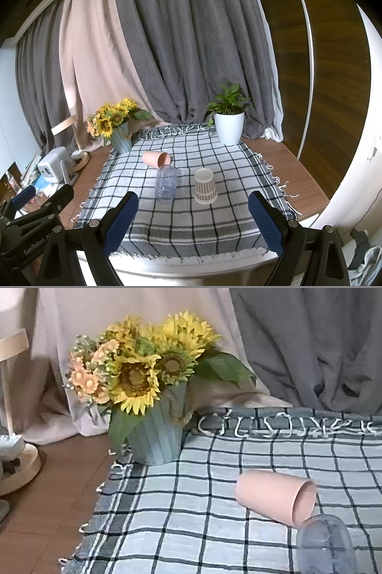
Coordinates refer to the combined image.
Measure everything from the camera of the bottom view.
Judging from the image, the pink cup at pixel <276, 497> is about 124 millimetres long.
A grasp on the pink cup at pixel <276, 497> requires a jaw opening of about 67 millimetres.
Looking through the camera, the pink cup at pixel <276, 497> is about 542 millimetres away.
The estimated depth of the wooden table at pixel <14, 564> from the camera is 499 millimetres.
